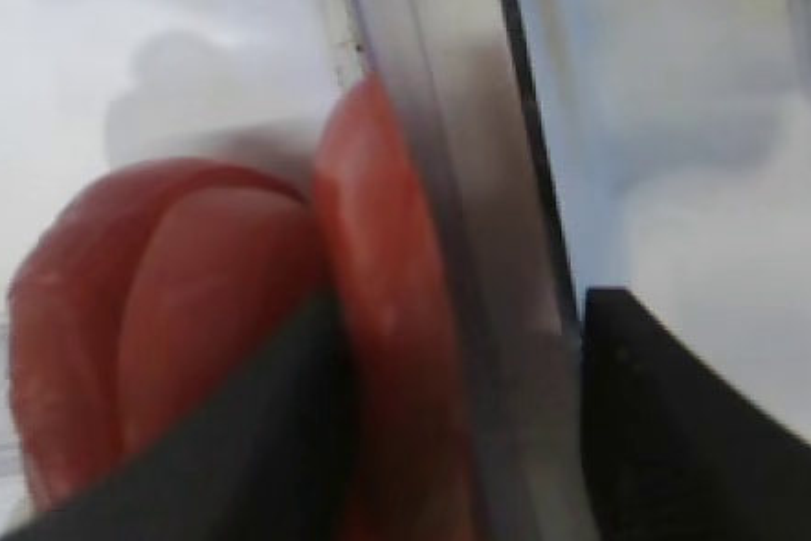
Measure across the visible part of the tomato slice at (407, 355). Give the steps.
Actual size ≈ 1.2 cm
Edge pixels: (359, 363), (455, 348)
Size in the image = sqrt((455 - 359)^2 + (363 - 348)^2) = 97 px
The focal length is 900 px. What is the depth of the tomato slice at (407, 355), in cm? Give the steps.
Distance = focal length * actual size / size in the image = 900 * 1.2 / 97 = 11.1 cm
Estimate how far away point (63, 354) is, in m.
0.116
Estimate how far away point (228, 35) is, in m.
0.159
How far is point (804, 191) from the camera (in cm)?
15.3
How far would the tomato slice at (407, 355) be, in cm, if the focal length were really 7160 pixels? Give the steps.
Distance = focal length * actual size / size in the image = 7160 * 1.2 / 97 = 88.6 cm
